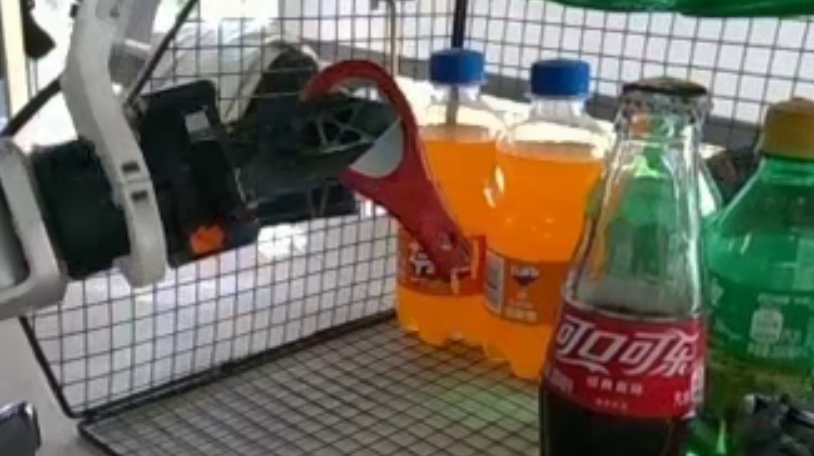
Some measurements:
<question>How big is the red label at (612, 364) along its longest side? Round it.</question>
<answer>roughly 5 centimetres</answer>
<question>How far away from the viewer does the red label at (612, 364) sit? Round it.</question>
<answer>roughly 32 centimetres</answer>
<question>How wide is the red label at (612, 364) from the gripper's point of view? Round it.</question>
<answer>roughly 3 centimetres</answer>
